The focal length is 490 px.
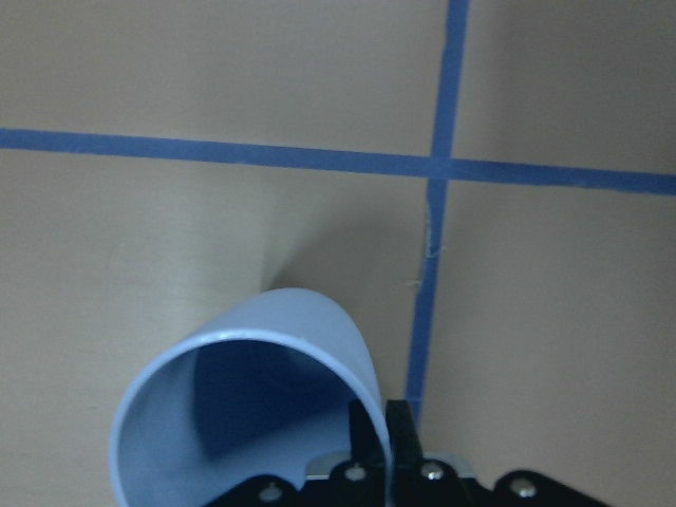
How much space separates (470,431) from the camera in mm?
266

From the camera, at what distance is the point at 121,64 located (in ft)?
0.826

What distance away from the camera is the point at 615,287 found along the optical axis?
25.5cm

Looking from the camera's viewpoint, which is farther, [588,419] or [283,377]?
[588,419]

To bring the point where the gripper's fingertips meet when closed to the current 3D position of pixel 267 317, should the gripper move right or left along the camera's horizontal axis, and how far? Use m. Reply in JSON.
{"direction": "left", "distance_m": 0.036}

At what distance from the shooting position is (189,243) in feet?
0.855

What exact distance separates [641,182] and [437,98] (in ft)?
0.369

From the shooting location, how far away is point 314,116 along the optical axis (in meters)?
0.251

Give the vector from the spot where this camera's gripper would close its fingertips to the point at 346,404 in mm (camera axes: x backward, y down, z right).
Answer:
(-61, 10, -10)

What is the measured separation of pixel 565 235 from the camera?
25.3cm

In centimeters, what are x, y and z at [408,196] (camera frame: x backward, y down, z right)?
(-25.4, -2.9, 3.4)

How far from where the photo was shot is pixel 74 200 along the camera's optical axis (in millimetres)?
261

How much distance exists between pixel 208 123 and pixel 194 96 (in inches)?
0.59

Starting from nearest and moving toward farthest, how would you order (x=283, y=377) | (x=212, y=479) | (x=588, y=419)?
(x=212, y=479), (x=283, y=377), (x=588, y=419)

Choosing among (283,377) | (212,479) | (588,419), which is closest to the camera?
(212,479)

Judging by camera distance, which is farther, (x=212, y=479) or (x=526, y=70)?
(x=526, y=70)

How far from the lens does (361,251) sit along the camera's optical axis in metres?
0.258

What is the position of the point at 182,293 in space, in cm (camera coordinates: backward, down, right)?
(-26.4, 2.2, -8.7)

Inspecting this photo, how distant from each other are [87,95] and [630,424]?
1.107ft

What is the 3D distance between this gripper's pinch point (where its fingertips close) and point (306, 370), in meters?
0.087

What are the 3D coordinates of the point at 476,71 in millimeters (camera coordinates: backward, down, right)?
(-245, -91, 67)

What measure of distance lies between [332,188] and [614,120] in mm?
146

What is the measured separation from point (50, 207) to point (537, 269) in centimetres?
26.1

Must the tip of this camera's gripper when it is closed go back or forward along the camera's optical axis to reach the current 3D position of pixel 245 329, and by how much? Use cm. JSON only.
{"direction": "back", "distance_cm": 2.6}

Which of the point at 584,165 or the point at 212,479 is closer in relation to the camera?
the point at 212,479

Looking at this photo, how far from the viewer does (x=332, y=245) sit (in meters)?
0.258

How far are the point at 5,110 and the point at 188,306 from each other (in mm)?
141
